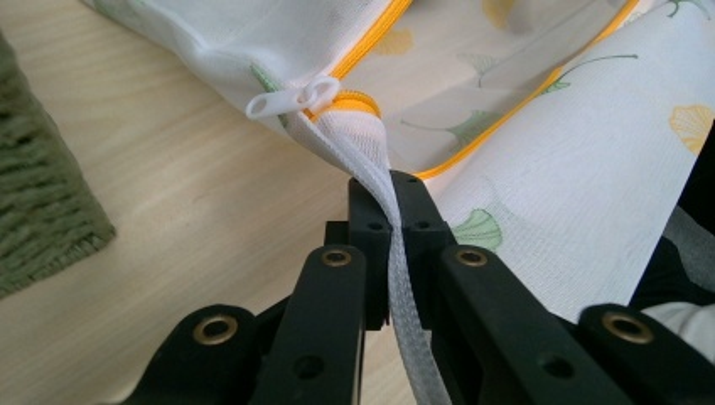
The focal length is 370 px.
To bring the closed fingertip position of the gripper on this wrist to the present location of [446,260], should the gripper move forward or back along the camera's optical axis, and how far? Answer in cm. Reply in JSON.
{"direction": "back", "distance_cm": 3.6}

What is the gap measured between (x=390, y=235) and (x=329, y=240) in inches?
0.67

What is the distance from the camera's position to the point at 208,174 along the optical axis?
0.613 feet

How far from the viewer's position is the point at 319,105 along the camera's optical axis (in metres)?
0.114

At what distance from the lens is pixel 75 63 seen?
0.194 metres

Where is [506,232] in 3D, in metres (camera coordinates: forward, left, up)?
(0.149, -0.061, -0.012)

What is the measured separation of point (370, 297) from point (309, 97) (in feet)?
0.198

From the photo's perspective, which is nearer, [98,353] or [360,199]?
[360,199]

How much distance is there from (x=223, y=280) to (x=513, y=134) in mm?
152

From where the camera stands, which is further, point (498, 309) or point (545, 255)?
point (545, 255)

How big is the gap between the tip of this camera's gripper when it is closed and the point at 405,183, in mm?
10

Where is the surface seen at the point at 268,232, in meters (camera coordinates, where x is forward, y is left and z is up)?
(0.180, 0.044, -0.014)

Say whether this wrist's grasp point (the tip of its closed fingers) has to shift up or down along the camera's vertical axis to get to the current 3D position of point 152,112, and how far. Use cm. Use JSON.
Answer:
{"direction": "up", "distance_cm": 5.0}

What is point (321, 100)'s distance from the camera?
4.45 inches

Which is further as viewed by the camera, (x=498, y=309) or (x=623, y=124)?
(x=623, y=124)

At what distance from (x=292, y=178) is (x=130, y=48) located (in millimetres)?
122

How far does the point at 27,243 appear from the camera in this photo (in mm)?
128

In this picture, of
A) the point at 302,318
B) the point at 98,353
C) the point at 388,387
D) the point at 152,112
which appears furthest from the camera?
the point at 152,112

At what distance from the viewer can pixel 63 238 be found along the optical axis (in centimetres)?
13.8

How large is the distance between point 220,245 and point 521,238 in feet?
0.439

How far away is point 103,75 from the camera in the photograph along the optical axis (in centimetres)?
19.6

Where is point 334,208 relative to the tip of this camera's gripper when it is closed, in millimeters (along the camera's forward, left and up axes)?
(85, 22, -1)

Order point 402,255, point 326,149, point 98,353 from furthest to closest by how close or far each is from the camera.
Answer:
1. point 98,353
2. point 326,149
3. point 402,255

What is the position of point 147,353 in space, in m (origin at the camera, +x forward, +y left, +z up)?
(0.145, 0.084, -0.060)

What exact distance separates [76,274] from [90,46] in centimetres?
13.1

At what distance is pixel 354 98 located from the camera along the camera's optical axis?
5.04 inches

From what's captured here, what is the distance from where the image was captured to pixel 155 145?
0.186 meters
